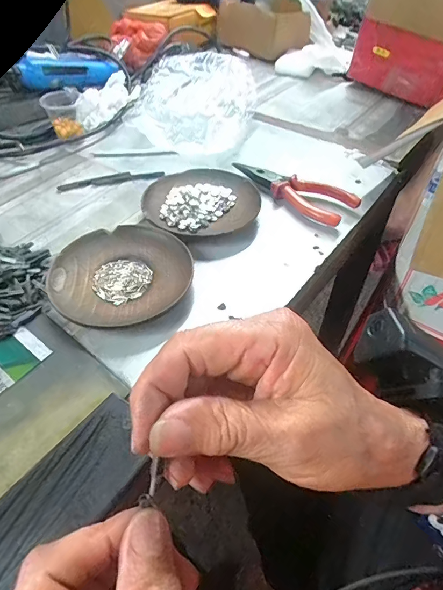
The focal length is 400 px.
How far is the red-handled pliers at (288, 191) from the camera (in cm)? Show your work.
Edge pixels: (232, 164), (359, 207)
Actual span parallel to the image plane: about 14.4 cm
Span in the image = sqrt((359 - 232)^2 + (207 - 164)^2) = 134 px
Distance from the camera = focal length * actual span / span in the image = 400 * 14.4 / 134 = 43.0 cm
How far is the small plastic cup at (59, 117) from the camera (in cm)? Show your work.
Edge pixels: (58, 90), (69, 139)
Actual span parallel to the image plane: about 6.3 cm
Span in the image = sqrt((69 - 58)^2 + (139 - 90)^2) = 50 px
Distance from the camera = focal length * actual span / span in the image = 400 * 6.3 / 50 = 50.4 cm
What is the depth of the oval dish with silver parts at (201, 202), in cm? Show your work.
Edge pixels: (141, 202), (260, 202)
Actual span parallel to the image plane: about 12.1 cm
Span in the image = 260 - 141 = 119 px
Distance from the camera = focal length * actual span / span in the image = 400 * 12.1 / 119 = 40.7 cm
